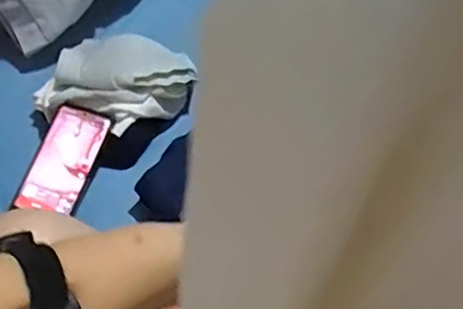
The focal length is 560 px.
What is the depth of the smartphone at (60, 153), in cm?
69.3
